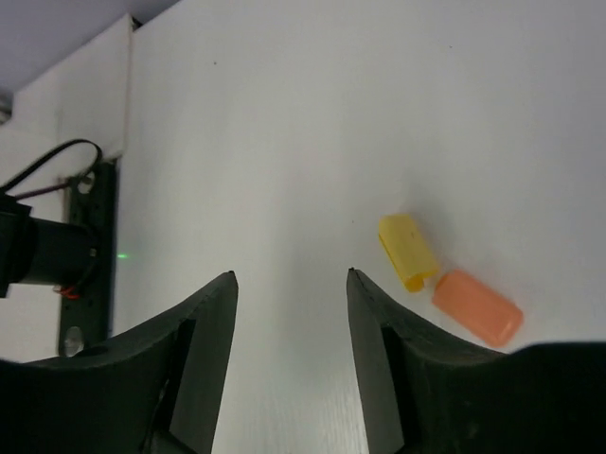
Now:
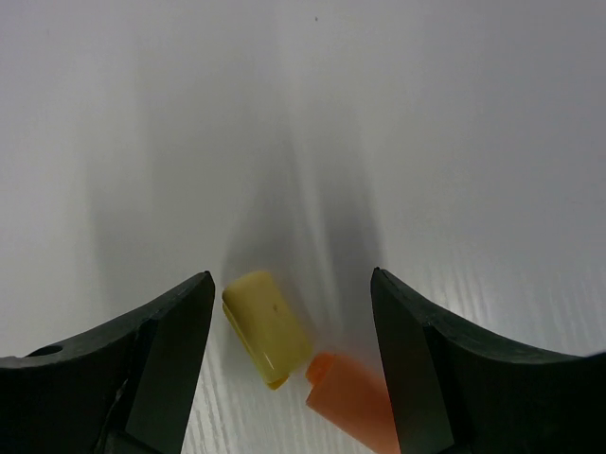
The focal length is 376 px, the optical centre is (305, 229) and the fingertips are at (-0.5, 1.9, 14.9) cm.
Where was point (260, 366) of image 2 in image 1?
[400, 274]
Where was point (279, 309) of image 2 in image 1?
[415, 235]
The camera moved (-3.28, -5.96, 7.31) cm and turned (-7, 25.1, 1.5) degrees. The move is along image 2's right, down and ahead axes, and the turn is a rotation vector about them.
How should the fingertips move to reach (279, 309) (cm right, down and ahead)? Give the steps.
In image 1: (415, 235)
Lens distortion: small
Without the rotation = (415, 235) rotated by (7, -25.1, -1.5) degrees = (246, 188)
Shift in y = 188 − 309 = -121 px
Pixels from centre = 188 − 229 = -41 px
Depth = (focal length × move down − pixels from centre × move ahead) / shift = (376 × (-5.96) − (-41) × 7.31) / (-121) = (-2240.96 − (-299.71)) / (-121) = -1941.25 / (-121) = 16.0 cm
Right of the camera = (x − centre x) × depth / focal length = (279 − 305) × 16.0 / 376 = -1.1 cm
Down from the camera = (y − centre y) × depth / focal length = (309 − 229) × 16.0 / 376 = 3.4 cm
Offset = (right, down, depth) − fingertips = (-1.1, 3.4, 16.0) − (-0.5, 1.9, 14.9) = (-0.6, 1.5, 1.1) cm
Is that point where the fingertips would close? maybe
